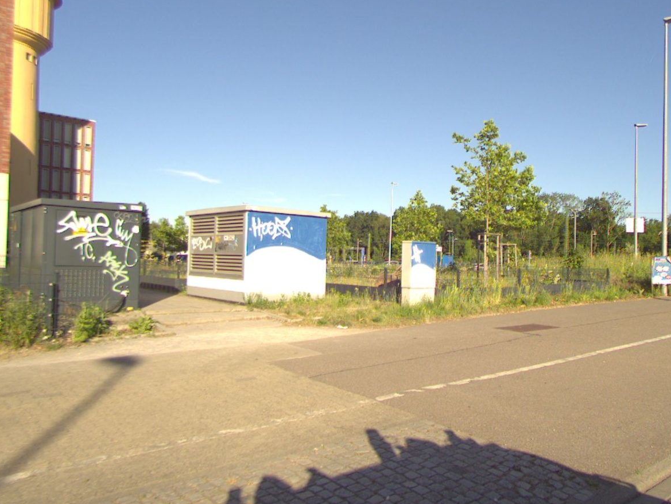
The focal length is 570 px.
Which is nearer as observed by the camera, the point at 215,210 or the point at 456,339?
the point at 456,339

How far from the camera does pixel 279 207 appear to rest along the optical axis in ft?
39.6

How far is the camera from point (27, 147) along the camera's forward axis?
71.7 m

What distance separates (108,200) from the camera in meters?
10.00

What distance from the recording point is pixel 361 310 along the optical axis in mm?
10747

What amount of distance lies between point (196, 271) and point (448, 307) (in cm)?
582

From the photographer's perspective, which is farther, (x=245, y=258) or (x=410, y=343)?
(x=245, y=258)

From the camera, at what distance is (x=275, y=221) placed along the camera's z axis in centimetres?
1209

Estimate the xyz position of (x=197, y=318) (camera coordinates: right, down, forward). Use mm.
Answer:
(-2350, 1097, 10071)

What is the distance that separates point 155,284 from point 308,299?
573 cm

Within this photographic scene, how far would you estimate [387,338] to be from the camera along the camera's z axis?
339 inches

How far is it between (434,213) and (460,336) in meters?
27.5

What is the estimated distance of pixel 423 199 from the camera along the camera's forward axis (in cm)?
3621

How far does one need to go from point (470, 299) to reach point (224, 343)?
6.51 m

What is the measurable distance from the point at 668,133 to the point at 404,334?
1361 centimetres

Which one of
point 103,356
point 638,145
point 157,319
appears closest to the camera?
point 103,356

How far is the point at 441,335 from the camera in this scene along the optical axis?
28.8 feet

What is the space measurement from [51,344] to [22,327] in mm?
391

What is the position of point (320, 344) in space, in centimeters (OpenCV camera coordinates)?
(-21, 126, 812)

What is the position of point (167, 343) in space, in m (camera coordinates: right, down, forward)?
(-2.31, 1.23, 8.11)

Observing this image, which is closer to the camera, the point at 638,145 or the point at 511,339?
the point at 511,339

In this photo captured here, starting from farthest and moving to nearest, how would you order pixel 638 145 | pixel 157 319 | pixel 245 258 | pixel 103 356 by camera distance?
pixel 638 145, pixel 245 258, pixel 157 319, pixel 103 356

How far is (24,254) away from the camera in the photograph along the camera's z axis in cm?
1097
